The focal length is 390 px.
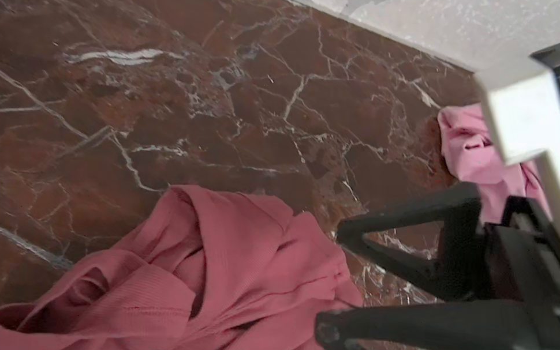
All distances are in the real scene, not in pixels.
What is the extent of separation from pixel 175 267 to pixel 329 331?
192 millimetres

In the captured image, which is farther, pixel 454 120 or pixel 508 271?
pixel 454 120

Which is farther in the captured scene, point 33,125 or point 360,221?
point 33,125

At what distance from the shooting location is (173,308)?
0.900 ft

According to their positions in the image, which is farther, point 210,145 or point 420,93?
point 420,93

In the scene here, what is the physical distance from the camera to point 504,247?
0.556ft

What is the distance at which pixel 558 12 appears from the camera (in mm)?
658

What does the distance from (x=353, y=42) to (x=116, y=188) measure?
0.416 metres

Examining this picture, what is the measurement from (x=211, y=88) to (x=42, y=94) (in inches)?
6.88

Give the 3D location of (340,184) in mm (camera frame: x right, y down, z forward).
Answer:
(75, 10, 486)

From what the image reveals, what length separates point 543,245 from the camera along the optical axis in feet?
0.562

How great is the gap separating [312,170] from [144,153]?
7.75 inches

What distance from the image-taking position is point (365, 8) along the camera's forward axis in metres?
0.649

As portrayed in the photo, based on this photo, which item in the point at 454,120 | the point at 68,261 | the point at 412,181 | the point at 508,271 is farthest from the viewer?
the point at 454,120

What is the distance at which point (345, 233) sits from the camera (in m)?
0.232

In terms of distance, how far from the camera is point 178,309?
0.277 m

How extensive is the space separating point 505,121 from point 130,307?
244 millimetres

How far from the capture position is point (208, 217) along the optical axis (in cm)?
35.0

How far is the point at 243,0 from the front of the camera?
0.540m

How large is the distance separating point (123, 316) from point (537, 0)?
74.3 centimetres

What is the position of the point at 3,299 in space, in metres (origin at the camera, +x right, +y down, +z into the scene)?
(-0.215, 0.090, 0.303)

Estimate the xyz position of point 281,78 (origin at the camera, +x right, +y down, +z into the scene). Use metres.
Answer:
(0.002, -0.121, 0.513)

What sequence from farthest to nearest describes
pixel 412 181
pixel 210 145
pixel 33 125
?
pixel 412 181
pixel 210 145
pixel 33 125
